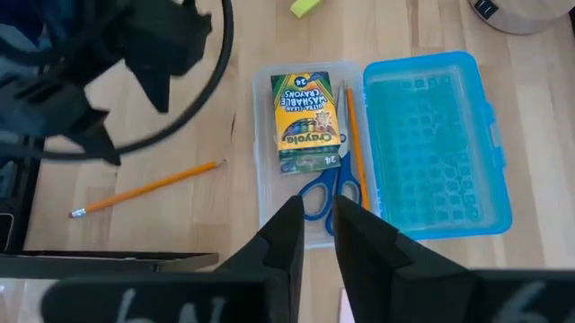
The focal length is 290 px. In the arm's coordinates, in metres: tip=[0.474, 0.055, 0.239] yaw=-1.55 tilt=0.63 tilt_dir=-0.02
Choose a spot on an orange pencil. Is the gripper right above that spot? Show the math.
Orange pencil: pixel (357, 144)
Going straight down, the gripper lands at: (291, 229)
Error right in the picture ≈ 0.080 m
Error up in the picture ≈ 0.100 m
Picture right, in the arm's axes = (cos(yaw), sin(yaw)) = (cos(-1.55), sin(-1.55)) = (0.021, -1.000)
Picture up, in the arm's axes = (-sin(yaw), cos(yaw)) = (1.000, 0.021)
Move = error right × picture right + error up × picture up = 0.080 × (0.021, -1.000) + 0.100 × (1.000, 0.021) = (0.102, -0.078) m
Goal = tip + move = (0.474, 0.055) + (0.102, -0.078) = (0.576, -0.023) m
Length of the move = √(0.102² + (-0.078)²) = 0.128 m
Lined up (within 0.02 m)? 0.128 ≥ 0.02, so no
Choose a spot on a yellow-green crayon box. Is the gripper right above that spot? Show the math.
Yellow-green crayon box: pixel (309, 122)
Going straight down, the gripper lands at: (291, 229)
Error right in the picture ≈ 0.019 m
Error up in the picture ≈ 0.119 m
Picture right, in the arm's axes = (cos(yaw), sin(yaw)) = (cos(-1.55), sin(-1.55)) = (0.021, -1.000)
Picture up, in the arm's axes = (-sin(yaw), cos(yaw)) = (1.000, 0.021)
Move = error right × picture right + error up × picture up = 0.019 × (0.021, -1.000) + 0.119 × (1.000, 0.021) = (0.119, -0.017) m
Goal = tip + move = (0.474, 0.055) + (0.119, -0.017) = (0.593, 0.038) m
Length of the move = √(0.119² + (-0.017)²) = 0.120 m
Lined up (within 0.02 m)? 0.120 ≥ 0.02, so no
